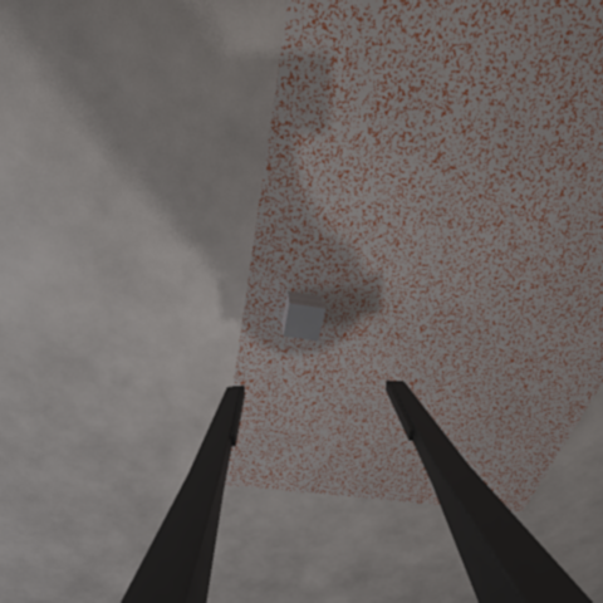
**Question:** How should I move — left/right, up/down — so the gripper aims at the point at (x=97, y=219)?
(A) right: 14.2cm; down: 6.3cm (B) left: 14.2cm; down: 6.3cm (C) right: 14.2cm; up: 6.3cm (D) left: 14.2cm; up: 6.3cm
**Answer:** D

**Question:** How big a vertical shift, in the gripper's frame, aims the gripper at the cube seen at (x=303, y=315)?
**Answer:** up: 0.1cm

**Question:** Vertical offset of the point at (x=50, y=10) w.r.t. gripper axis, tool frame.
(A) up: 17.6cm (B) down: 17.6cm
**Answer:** A

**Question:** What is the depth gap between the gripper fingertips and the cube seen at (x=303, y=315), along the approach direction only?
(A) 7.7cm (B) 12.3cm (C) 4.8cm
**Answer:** A

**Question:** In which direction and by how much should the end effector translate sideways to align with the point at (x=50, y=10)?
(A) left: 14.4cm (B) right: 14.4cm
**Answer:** A

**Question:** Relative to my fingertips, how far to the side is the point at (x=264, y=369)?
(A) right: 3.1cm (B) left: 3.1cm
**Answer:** B

